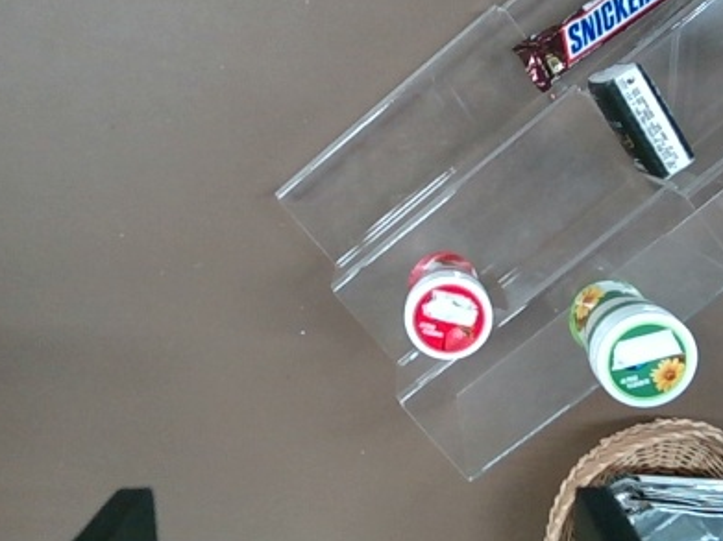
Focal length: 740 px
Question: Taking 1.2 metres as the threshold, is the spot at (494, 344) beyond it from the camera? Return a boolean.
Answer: false

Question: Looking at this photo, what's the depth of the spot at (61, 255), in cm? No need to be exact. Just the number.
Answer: 62

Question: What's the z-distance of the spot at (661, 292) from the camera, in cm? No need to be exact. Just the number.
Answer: 49

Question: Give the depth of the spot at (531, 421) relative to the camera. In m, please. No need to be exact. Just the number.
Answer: 0.52

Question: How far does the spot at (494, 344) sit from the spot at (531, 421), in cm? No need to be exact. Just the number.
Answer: 8

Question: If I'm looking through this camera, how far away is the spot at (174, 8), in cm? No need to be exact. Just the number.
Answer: 56

